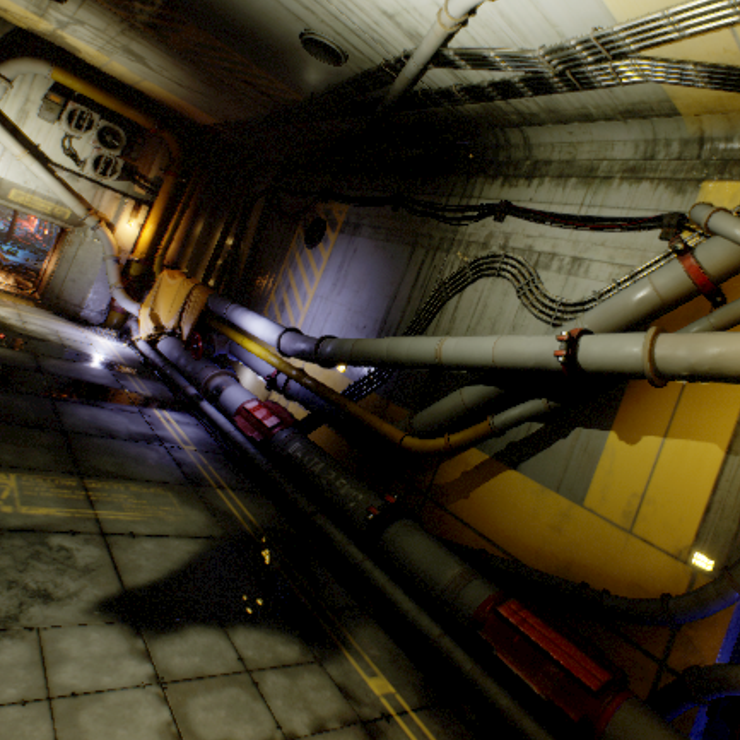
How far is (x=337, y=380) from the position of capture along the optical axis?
37.8 feet

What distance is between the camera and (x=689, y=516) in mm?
5959

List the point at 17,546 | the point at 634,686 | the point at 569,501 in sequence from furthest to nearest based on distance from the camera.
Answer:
1. the point at 569,501
2. the point at 634,686
3. the point at 17,546

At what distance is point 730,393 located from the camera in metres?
5.86

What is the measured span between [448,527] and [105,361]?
9.49 metres

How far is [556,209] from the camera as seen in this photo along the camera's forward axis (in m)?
8.23

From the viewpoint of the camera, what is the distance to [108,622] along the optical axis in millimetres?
5050

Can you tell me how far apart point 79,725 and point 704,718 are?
5803 mm

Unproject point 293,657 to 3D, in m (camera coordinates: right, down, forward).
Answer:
(-0.67, 2.62, 5.46)

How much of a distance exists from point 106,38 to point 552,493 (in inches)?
551

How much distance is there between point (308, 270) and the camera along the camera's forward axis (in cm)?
1355

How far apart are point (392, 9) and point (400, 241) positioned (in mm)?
4721

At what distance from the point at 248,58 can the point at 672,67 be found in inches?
320

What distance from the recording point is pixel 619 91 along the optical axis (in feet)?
21.5

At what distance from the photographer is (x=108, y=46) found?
13.4 m

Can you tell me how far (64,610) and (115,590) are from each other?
20.8 inches

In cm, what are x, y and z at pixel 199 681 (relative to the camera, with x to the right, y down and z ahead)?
(-132, 244, 476)

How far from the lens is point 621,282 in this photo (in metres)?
7.07

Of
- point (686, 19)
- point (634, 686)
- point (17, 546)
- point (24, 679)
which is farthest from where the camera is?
point (634, 686)

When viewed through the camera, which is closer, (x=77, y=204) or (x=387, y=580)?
(x=387, y=580)

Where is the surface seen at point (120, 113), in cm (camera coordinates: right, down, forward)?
(-736, -772, 1631)

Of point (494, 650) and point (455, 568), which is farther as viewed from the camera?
point (455, 568)

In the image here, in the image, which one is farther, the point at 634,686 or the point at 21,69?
the point at 21,69
